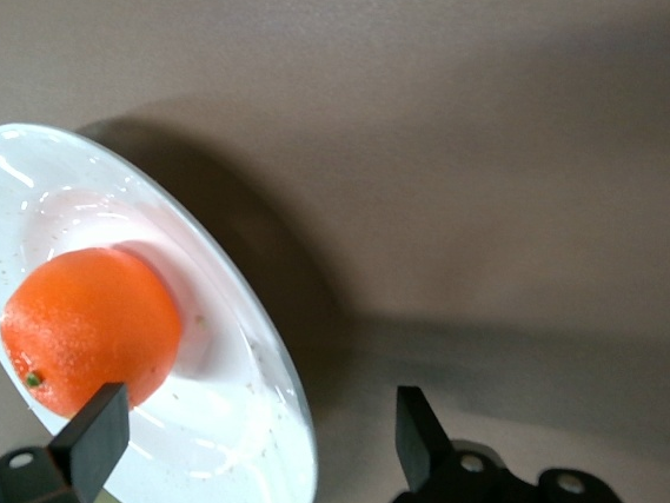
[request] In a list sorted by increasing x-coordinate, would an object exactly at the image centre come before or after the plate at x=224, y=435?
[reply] after
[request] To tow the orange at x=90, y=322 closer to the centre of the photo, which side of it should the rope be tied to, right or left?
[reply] right
